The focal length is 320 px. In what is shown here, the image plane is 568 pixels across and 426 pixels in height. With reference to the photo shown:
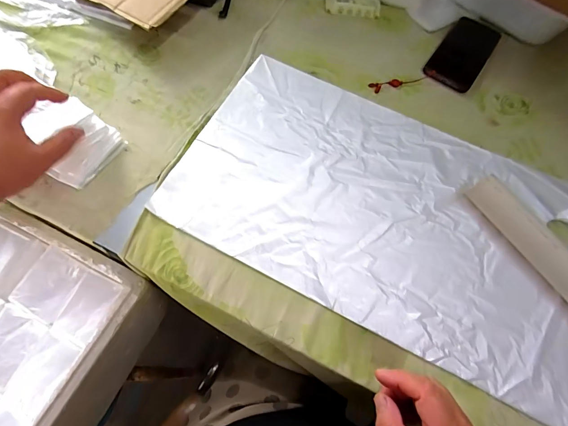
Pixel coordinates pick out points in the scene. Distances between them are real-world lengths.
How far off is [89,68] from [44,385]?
0.445m

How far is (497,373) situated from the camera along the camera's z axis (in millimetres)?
350

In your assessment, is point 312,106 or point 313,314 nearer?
point 313,314

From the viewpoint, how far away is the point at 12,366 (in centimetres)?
40.1

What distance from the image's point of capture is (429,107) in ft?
1.636

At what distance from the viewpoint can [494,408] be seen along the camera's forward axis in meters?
0.338

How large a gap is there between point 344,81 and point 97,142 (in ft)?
1.206

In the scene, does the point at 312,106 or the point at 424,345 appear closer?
the point at 424,345

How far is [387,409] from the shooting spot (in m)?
0.295

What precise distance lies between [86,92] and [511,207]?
1.951 feet

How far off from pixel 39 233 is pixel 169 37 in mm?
360

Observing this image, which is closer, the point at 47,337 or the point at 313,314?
the point at 313,314

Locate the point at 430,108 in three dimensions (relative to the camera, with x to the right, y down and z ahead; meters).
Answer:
(0.221, -0.157, 0.497)

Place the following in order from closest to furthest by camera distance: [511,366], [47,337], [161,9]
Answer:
[511,366], [47,337], [161,9]

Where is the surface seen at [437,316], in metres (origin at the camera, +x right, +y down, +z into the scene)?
(0.174, 0.118, 0.372)

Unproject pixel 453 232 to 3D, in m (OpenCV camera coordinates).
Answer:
(0.215, 0.025, 0.417)

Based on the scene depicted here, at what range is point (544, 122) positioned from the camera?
0.492 m

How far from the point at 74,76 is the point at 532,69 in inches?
28.36

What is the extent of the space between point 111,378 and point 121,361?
0.077ft

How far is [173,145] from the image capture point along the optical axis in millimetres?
442

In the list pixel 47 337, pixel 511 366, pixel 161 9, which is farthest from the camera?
pixel 161 9

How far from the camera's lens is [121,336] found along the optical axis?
1.365 ft

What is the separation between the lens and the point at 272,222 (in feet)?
1.331
